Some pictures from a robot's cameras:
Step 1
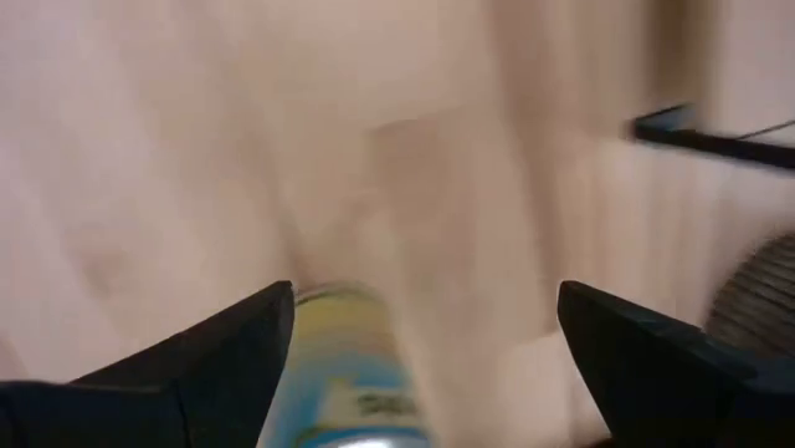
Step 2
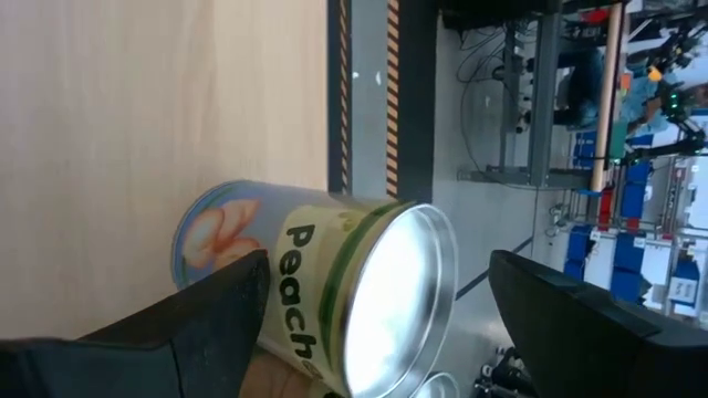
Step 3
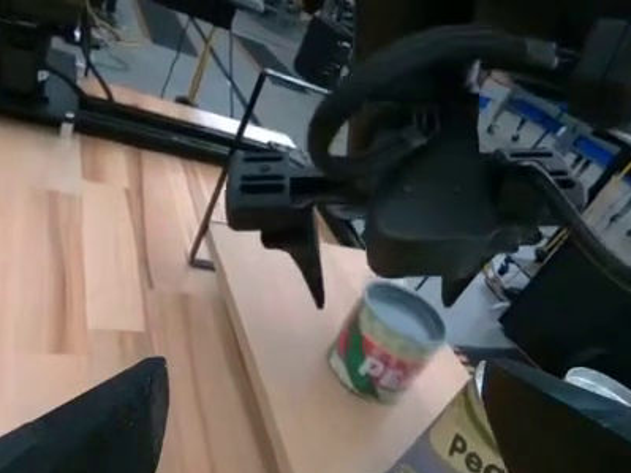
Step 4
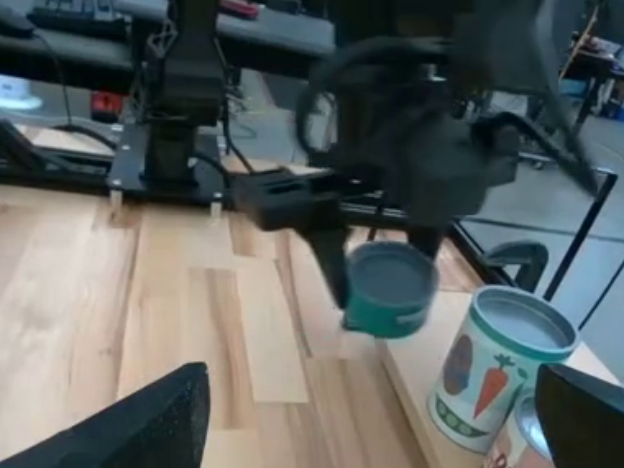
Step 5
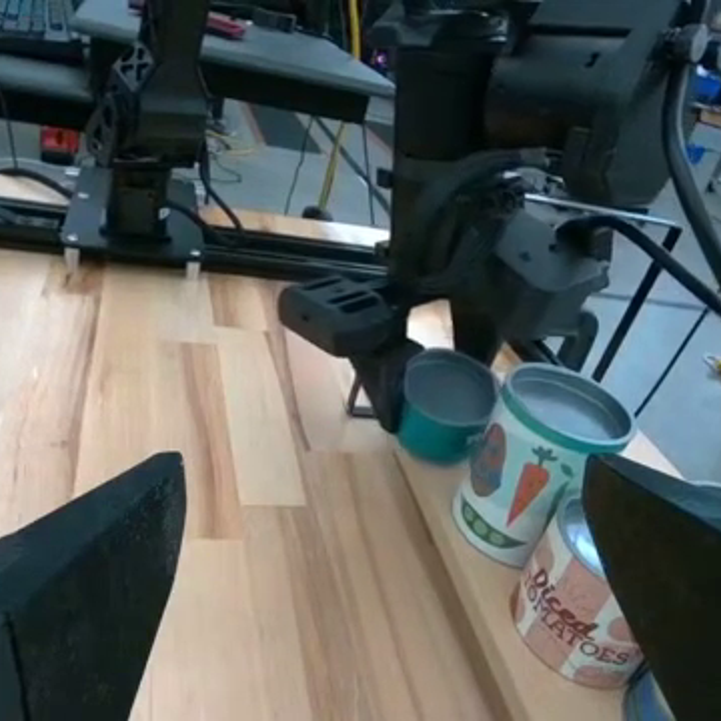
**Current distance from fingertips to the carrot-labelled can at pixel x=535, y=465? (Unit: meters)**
Approximately 0.206 meters

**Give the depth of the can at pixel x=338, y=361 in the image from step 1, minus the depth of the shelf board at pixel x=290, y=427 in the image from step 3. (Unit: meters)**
-0.154 meters

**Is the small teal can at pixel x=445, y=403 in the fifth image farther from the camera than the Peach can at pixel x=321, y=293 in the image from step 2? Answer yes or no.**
Yes

